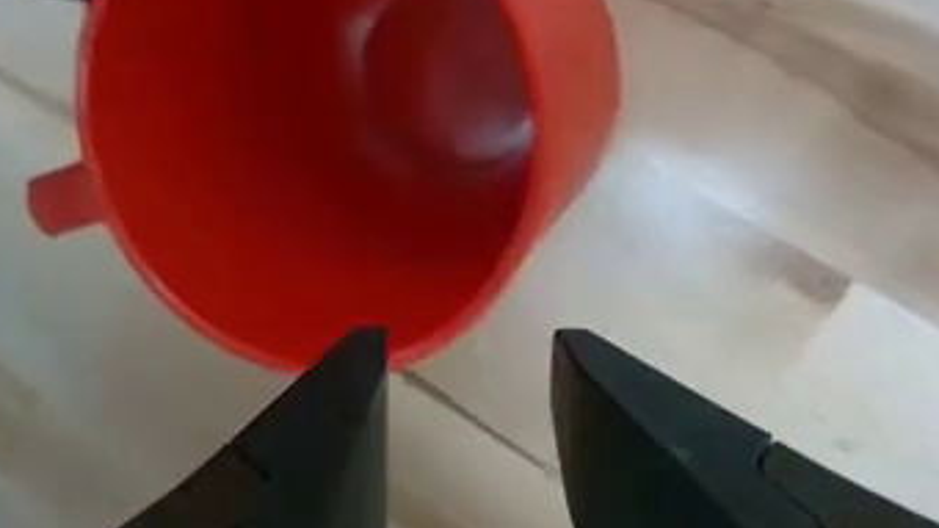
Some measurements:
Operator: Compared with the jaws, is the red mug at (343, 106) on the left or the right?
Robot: left
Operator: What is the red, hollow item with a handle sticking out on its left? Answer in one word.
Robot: Mug
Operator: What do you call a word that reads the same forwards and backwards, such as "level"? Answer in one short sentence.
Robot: It is called a palindrome.
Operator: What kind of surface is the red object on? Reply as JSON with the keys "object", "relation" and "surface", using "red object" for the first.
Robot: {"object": "red object", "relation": "on", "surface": "pale wood-look surface"}
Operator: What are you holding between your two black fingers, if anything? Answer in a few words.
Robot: Nothing, the gap is empty.
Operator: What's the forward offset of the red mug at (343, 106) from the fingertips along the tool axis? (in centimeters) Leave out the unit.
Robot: 12.0
